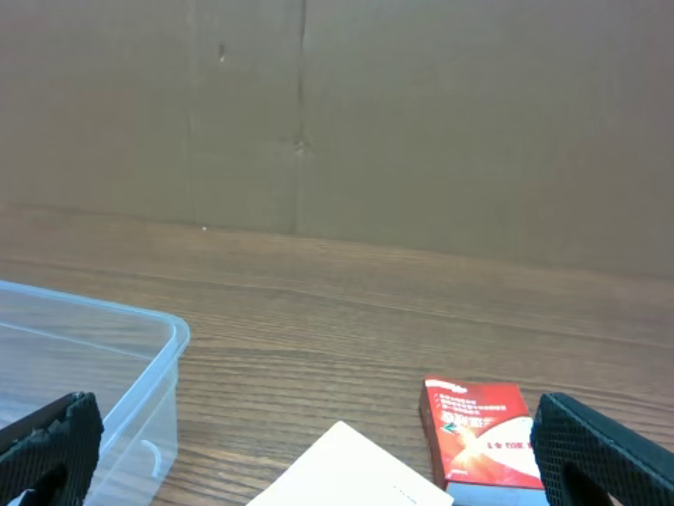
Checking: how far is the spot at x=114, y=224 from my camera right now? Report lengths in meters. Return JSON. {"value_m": 0.629}
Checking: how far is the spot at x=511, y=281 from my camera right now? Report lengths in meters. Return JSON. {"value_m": 0.568}
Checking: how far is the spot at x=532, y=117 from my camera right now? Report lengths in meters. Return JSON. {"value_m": 0.545}
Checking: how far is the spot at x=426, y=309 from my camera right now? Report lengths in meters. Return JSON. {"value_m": 0.491}
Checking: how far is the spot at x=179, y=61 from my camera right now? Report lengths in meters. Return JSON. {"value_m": 0.554}
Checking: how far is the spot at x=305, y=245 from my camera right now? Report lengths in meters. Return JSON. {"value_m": 0.615}
